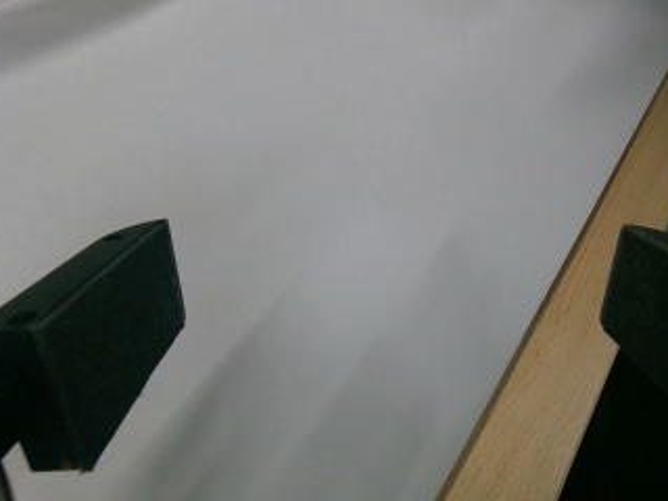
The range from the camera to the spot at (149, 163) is 16.1 cm.
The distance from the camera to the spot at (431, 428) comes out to 11.8 cm.
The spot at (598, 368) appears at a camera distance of 13.8 cm.
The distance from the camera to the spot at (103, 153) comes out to 16.1 cm.
